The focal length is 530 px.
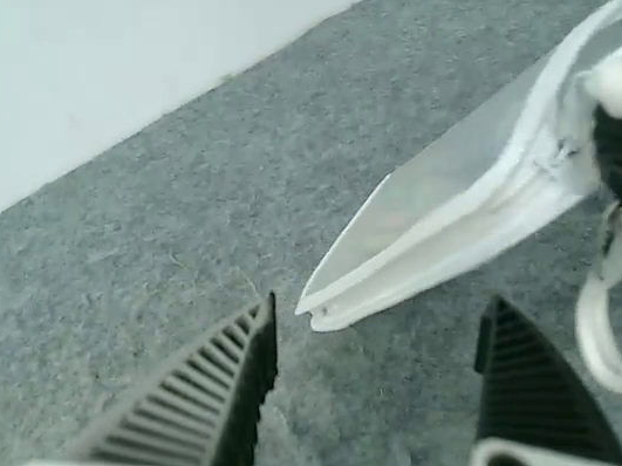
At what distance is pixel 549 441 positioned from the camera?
3.11 inches

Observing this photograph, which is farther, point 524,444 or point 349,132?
point 349,132

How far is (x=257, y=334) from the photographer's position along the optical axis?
0.111 meters

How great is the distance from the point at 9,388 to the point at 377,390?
0.773ft

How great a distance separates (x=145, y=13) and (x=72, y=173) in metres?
0.147

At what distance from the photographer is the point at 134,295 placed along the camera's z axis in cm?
35.9

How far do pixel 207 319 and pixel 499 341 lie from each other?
24.6 cm

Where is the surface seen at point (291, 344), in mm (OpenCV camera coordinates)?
(-11, 62, 296)

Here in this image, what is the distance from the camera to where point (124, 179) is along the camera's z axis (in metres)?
0.433

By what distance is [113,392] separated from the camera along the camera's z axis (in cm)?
31.7

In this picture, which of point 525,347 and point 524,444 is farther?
point 525,347

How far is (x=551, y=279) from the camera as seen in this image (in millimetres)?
275

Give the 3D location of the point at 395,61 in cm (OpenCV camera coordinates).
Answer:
(6.7, -13.7, 41.7)

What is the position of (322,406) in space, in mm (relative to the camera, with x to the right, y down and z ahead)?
(6, 88, 271)

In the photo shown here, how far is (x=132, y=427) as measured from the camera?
3.33 inches

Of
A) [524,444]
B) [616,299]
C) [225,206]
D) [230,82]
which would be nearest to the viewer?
[524,444]

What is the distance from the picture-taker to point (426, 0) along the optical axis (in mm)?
448

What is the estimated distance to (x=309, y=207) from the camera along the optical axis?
35.6cm

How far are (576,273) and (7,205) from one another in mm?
436

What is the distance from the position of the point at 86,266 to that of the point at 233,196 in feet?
0.383

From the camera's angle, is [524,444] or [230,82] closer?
[524,444]

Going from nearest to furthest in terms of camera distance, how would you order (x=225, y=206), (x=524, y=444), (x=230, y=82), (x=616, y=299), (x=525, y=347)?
(x=524, y=444) → (x=525, y=347) → (x=616, y=299) → (x=225, y=206) → (x=230, y=82)

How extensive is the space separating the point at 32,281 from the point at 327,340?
0.773ft
